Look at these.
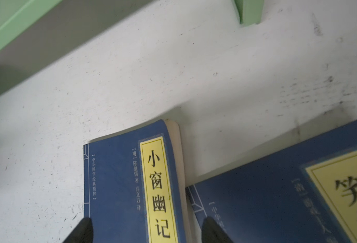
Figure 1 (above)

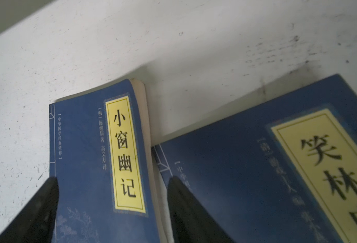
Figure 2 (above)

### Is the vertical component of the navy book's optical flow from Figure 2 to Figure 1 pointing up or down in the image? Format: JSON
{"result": "down"}

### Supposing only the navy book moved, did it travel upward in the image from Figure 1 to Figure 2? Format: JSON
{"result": "yes"}

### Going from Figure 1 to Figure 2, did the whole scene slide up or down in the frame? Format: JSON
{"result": "up"}

